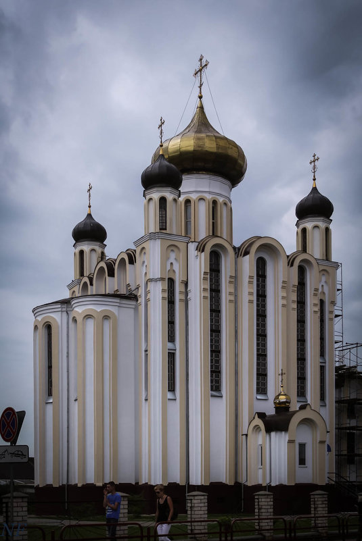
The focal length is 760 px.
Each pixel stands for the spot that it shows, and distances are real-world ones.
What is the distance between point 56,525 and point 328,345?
14.1m

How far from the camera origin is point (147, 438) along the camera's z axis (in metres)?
25.7

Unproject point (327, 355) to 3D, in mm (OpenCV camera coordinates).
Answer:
(5633, 3286, 29406)

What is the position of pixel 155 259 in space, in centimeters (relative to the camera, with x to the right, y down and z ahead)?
(-89, -38, 2644)

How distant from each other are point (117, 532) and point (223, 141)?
1824 centimetres

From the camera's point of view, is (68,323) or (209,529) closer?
(209,529)

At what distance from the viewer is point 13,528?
12797 mm

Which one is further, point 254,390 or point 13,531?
point 254,390

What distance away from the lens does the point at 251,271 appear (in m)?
27.5

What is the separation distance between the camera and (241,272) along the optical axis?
27672 millimetres

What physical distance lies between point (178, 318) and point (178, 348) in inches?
41.7

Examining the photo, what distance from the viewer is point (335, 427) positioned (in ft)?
109

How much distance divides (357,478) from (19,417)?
23.2 m

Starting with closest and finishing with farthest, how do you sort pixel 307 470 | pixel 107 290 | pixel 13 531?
pixel 13 531
pixel 307 470
pixel 107 290

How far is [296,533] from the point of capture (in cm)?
1708

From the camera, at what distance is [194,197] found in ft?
98.2

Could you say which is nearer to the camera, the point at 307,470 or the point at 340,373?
the point at 307,470

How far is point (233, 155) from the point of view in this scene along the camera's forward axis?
30.6 metres

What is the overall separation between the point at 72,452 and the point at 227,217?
35.8ft

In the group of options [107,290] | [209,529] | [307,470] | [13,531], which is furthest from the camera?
[107,290]

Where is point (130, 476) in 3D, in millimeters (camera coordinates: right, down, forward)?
(-1742, 7084, 26188)

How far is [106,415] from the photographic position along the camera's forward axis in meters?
26.1

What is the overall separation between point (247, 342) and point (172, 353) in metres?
2.77
